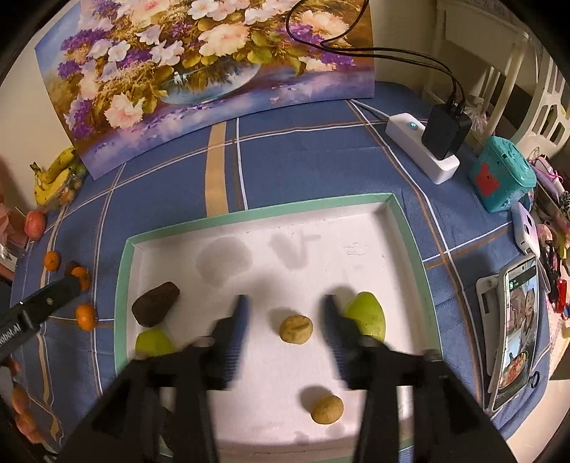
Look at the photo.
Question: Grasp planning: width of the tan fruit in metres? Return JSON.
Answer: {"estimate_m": 0.025}

